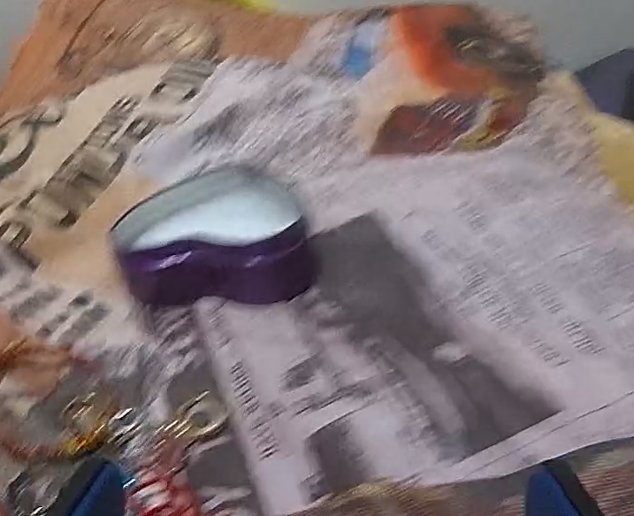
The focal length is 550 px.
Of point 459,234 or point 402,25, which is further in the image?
point 402,25

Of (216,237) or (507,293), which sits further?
(216,237)

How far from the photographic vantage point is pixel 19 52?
680 mm

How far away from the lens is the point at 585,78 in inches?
52.36

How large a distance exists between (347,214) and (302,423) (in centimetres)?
15.5

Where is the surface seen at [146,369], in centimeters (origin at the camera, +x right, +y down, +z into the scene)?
(-7.4, 4.7, 22.4)

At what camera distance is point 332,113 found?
16.33 inches

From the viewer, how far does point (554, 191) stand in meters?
0.333

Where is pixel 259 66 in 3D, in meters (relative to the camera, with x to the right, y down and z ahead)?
(-0.053, -0.178, 0.484)

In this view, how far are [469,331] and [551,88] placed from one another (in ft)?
1.619

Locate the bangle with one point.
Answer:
(28, 397)

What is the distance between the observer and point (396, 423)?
0.183 m

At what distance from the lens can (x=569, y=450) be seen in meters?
0.167

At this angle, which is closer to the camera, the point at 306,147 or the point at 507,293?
the point at 507,293

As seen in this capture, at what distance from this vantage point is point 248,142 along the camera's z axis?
0.388m

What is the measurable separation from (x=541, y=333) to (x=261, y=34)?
63.3 cm

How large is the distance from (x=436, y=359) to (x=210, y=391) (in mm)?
91

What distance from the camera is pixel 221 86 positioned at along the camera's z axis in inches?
16.85
